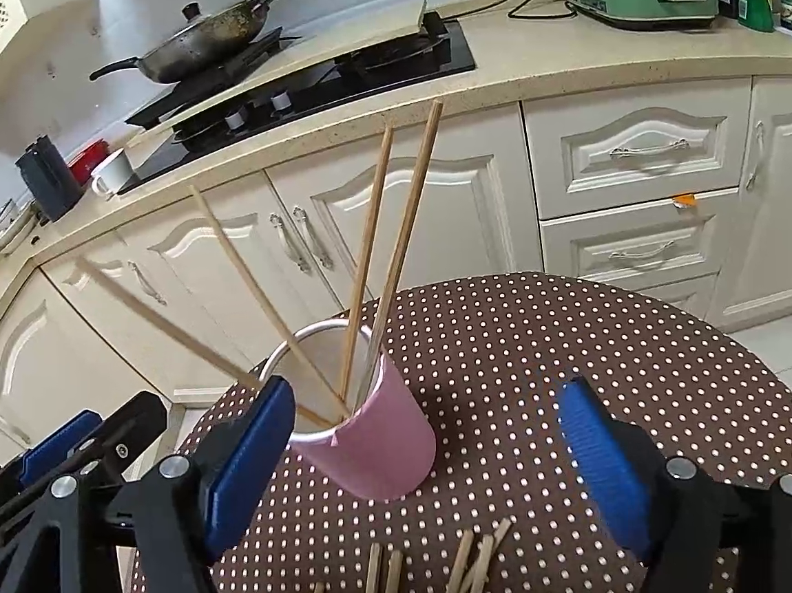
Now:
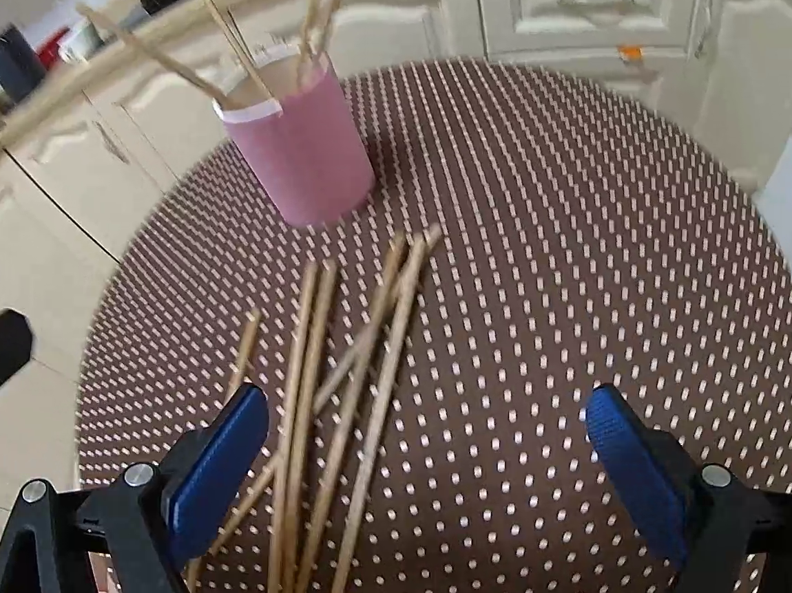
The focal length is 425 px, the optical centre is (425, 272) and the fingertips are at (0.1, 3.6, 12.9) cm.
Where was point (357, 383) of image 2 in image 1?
out of view
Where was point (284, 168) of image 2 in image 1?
[342, 470]
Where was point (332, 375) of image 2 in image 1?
out of view
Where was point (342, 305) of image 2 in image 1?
out of view
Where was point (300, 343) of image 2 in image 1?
out of view
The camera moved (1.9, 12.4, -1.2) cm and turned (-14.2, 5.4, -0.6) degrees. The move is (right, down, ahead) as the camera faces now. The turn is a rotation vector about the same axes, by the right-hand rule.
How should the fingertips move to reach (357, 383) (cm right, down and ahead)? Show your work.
Match in image 1: out of view, so can't triangulate
Estimated depth ≈ 22.7 cm
Right of the camera ≈ -3.8 cm
Down from the camera ≈ 6.1 cm
Offset = (right, down, depth) − fingertips = (-3.8, 6.1, 22.7) − (0.1, 3.6, 12.9) = (-3.9, 2.5, 9.8) cm
If I closed now, would that point be between the fingertips? no
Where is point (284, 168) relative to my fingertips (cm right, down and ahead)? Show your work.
Match in image 1: (342, 470)
Lens distortion: too large to triangulate
Estimated depth ≈ 25.4 cm
Right of the camera ≈ -9.0 cm
Down from the camera ≈ -6.6 cm
Offset = (right, down, depth) − fingertips = (-9.0, -6.6, 25.4) − (0.1, 3.6, 12.9) = (-9.1, -10.2, 12.5) cm
If I closed now, would that point be between the fingertips? no
